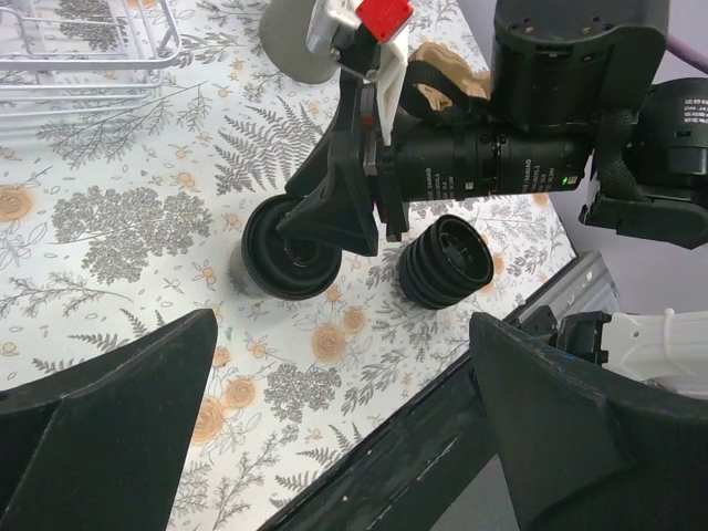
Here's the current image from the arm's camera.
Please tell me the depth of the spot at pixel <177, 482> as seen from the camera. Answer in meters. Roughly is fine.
approx. 0.12 m
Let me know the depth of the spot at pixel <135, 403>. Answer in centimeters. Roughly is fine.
approx. 9 cm
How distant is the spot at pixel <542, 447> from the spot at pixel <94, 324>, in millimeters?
approx. 366 mm
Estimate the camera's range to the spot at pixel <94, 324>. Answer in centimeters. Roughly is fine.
approx. 36 cm
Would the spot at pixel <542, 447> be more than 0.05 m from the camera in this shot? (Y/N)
Y
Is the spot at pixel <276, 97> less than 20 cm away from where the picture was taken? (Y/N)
N
